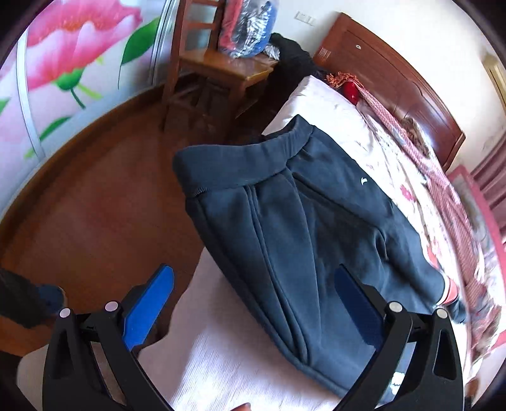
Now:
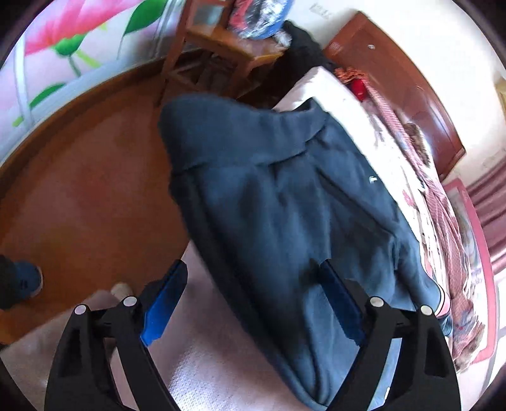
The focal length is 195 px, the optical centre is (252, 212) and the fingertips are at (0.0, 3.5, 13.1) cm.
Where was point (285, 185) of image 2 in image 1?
[268, 199]
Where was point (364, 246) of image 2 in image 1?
[347, 240]
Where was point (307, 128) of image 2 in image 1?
[290, 147]
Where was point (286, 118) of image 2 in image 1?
[267, 144]
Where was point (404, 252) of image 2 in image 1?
[393, 242]
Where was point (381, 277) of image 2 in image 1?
[367, 266]
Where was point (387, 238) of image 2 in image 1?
[371, 231]
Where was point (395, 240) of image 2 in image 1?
[380, 232]
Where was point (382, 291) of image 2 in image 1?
[371, 281]
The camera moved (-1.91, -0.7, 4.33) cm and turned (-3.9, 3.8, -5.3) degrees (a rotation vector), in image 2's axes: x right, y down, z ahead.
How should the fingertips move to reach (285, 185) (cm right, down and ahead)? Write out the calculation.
Match in image 1: (268, 199)
Lens distortion: small
With the camera's turn undone = (268, 199) rotated by (3.9, -3.8, 5.3) degrees = (257, 187)
Disparity in x = 257 − 285 = -28 px
Pixels from centre = 257 − 252 = 5 px
Depth = (focal length × move right − pixels from centre × move ahead) / disparity = (195 × (-1.91) − 5 × 4.33) / (-28) = (-372.45 − 21.65) / (-28) = -394.1 / (-28) = 14.1 cm
Right of the camera = (x − centre x) × depth / focal length = (285 − 252) × 14.1 / 195 = 2.4 cm
Down from the camera = (y − centre y) × depth / focal length = (185 − 212) × 14.1 / 195 = -2.0 cm
From the fingertips = (right, down, depth) − fingertips = (2.4, -2.0, 14.1) − (0.0, 3.5, 13.1) = (2.4, -5.5, 1.0) cm
Would the fingertips close on that exact spot? no
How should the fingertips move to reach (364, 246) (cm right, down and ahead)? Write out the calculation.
Match in image 1: (347, 240)
Lens distortion: too large to triangulate
Estimated depth ≈ 15.3 cm
Right of the camera ≈ 10.1 cm
Down from the camera ≈ 3.1 cm
From the fingertips = (right, down, depth) − fingertips = (10.1, 3.1, 15.3) − (0.0, 3.5, 13.1) = (10.1, -0.4, 2.2) cm
Would the fingertips close on that exact spot? no
